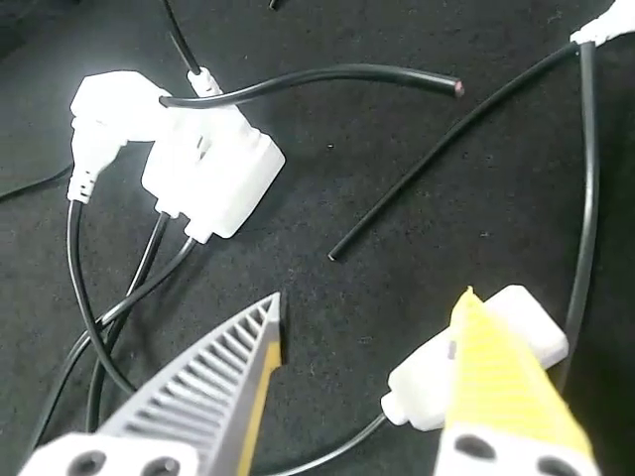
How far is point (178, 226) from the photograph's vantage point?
230 millimetres

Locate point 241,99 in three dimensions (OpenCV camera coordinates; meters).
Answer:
(-0.026, -0.054, 0.183)

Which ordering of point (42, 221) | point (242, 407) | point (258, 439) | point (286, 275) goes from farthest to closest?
point (42, 221) → point (286, 275) → point (258, 439) → point (242, 407)

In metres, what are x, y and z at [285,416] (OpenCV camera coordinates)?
(-0.008, 0.069, 0.171)

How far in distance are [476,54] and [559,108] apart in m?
0.05

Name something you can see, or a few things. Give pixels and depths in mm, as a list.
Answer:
- small white rectangular socket block (526,323): 138 mm

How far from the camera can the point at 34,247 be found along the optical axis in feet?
0.86

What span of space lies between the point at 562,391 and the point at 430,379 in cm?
4.4

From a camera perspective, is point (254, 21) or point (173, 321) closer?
point (173, 321)

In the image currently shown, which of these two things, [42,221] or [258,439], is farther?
[42,221]

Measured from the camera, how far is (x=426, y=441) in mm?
152

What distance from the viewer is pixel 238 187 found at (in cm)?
20.3

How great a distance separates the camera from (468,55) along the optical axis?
21.2 centimetres

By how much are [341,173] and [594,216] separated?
10.1cm

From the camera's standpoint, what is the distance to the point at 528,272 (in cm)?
16.3

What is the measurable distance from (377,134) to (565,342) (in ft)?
0.39

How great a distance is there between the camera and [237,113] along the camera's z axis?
19.7cm

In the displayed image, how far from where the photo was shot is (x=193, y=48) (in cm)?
28.8
